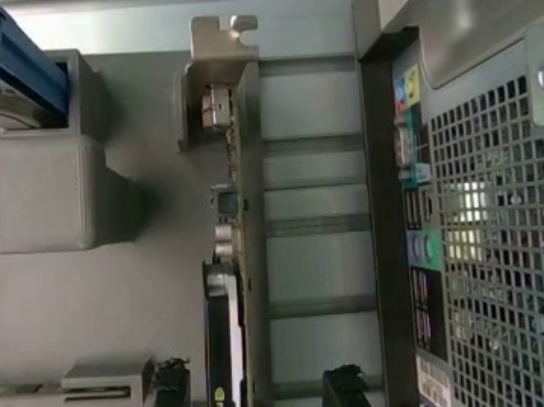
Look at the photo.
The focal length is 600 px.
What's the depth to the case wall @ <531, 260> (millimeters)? 175 millimeters
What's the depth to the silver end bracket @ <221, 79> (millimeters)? 197 millimeters
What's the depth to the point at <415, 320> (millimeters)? 277 millimeters
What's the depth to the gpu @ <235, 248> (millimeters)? 211 millimeters
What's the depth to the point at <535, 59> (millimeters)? 145 millimeters
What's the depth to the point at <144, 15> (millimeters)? 291 millimeters
